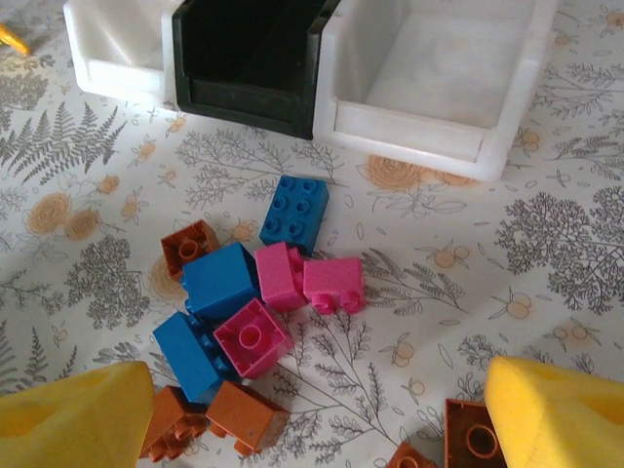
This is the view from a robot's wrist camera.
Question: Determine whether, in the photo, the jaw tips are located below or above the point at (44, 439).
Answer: Above

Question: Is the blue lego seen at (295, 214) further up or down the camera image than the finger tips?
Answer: Up

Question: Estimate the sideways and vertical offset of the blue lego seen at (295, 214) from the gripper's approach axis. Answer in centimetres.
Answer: left: 1.2, then down: 2.0

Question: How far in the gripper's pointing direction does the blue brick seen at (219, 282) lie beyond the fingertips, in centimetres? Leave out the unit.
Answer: 11.9

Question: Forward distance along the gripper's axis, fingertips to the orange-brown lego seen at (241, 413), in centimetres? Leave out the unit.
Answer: 6.1

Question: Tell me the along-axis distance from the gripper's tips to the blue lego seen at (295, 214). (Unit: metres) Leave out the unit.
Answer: 0.158

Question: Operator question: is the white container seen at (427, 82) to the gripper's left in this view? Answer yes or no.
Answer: No

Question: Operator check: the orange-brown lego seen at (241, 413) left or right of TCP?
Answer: left

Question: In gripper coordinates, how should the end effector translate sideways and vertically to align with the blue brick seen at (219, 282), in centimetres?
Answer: left: 5.5, then down: 4.7

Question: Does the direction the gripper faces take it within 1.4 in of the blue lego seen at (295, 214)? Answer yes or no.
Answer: Yes

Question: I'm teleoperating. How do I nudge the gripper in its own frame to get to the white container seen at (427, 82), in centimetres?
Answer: right: 8.8, then up: 5.4, then forward: 24.5

